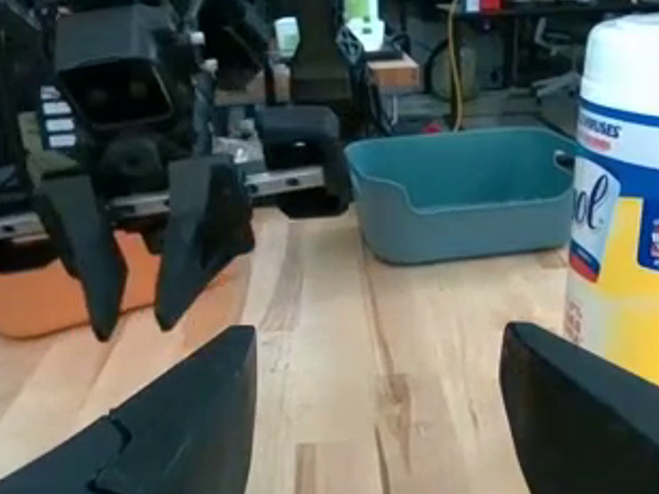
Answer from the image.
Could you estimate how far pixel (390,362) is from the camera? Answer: 45.1 cm.
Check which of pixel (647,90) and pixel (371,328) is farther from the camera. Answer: Pixel (371,328).
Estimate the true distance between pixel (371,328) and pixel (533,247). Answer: 18.0 cm.
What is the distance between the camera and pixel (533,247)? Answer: 58.9 cm.
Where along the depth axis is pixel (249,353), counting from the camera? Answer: 9.9 cm.
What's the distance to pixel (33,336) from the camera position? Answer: 51.4 cm.
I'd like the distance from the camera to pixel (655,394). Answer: 7.9 cm.
